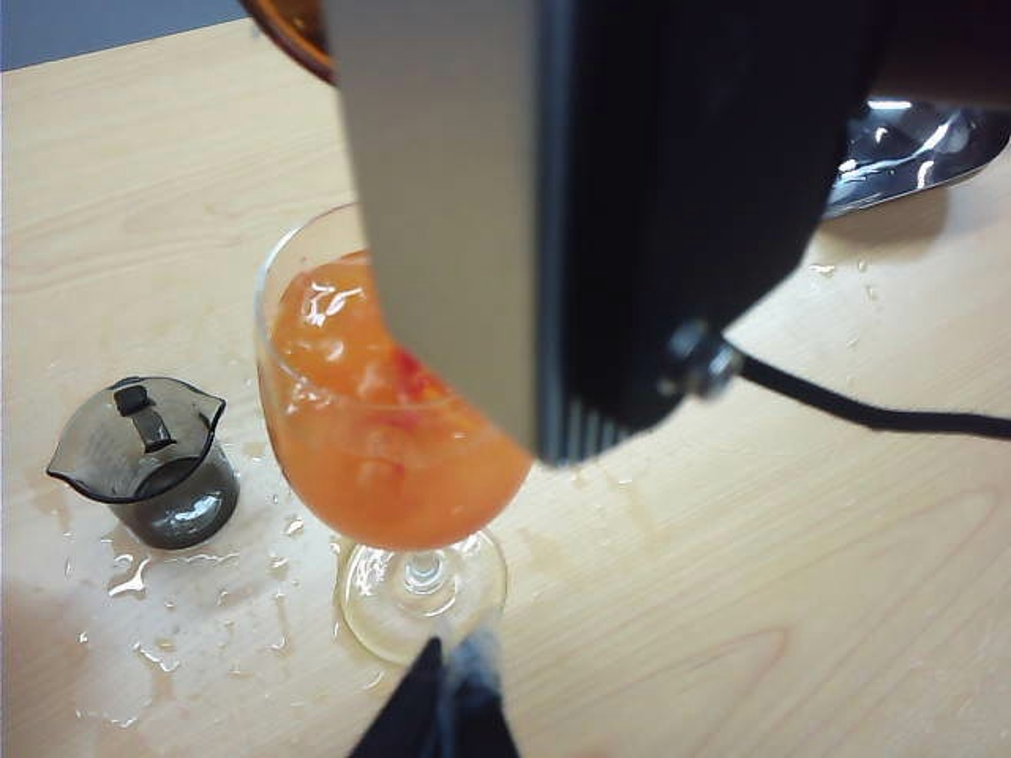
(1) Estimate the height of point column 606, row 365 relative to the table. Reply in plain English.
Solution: It's 0.281 metres up.
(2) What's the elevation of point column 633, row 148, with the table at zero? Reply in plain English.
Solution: It's 0.298 metres up.
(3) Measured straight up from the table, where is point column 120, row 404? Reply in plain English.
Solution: Its height is 0.050 metres.
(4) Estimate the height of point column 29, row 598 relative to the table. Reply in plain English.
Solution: Its height is 0.000 metres.
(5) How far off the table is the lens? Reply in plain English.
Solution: It's 0.325 metres up.
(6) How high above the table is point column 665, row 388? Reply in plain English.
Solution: It's 0.278 metres up.
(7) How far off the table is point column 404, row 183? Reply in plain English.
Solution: Its height is 0.285 metres.
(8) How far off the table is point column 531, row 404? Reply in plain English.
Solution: Its height is 0.275 metres.
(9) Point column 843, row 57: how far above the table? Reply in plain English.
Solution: Its height is 0.297 metres.
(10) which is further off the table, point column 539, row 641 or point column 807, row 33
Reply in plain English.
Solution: It's point column 807, row 33.
